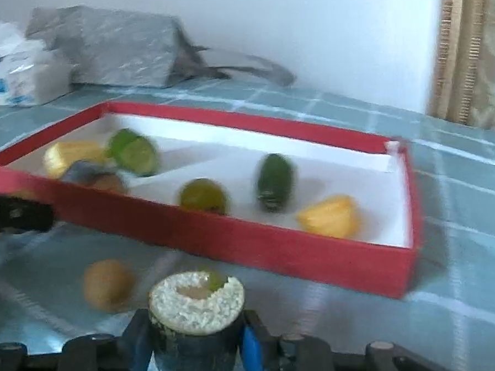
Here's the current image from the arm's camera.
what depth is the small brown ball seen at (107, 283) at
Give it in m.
about 0.199 m
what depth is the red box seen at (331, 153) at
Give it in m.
about 0.371 m
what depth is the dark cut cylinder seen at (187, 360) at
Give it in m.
about 0.122 m
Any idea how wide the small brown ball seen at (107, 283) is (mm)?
about 26 mm
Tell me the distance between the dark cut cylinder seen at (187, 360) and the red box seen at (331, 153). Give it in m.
about 0.301 m
